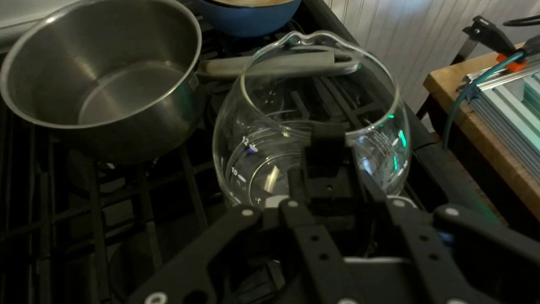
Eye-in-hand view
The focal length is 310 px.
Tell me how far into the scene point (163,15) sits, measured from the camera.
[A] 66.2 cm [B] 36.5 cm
[B] 36.5 cm
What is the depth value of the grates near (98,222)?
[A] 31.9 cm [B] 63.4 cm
[A] 31.9 cm
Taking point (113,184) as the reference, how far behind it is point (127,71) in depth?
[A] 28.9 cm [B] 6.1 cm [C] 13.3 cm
[B] 6.1 cm
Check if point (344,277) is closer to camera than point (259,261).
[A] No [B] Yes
[B] Yes
